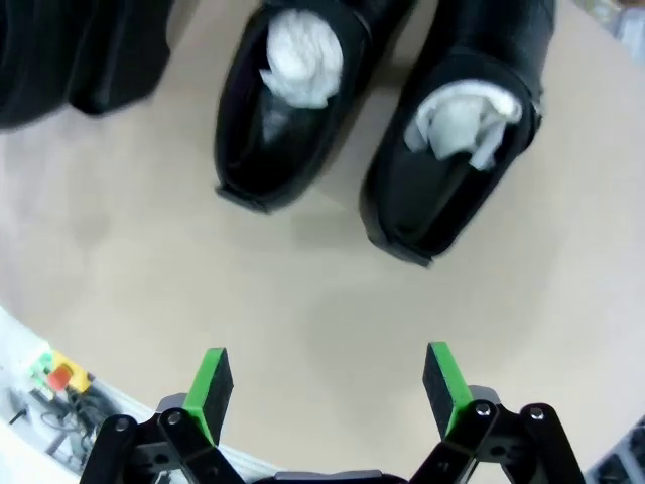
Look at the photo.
How far off is the spot at (x=344, y=299) from whoever took this picture? Answer: 31.7 centimeters
How far off is the spot at (x=11, y=244) from whoever took this picture? Answer: 34.5 centimeters
How far off is the spot at (x=219, y=227) from whoever took this picture? Answer: 30.5 centimeters
How far off is the spot at (x=327, y=238) from whoever took this picture? Answer: 29.8 centimeters
How far off is the spot at (x=445, y=147) from whoever took this picture? Answer: 20.6 centimeters
How far off is the spot at (x=470, y=208) from whoever took this picture? Answer: 19.5 centimeters
Checking: how far is the spot at (x=114, y=115) from my camera right now? Answer: 27.7 centimeters
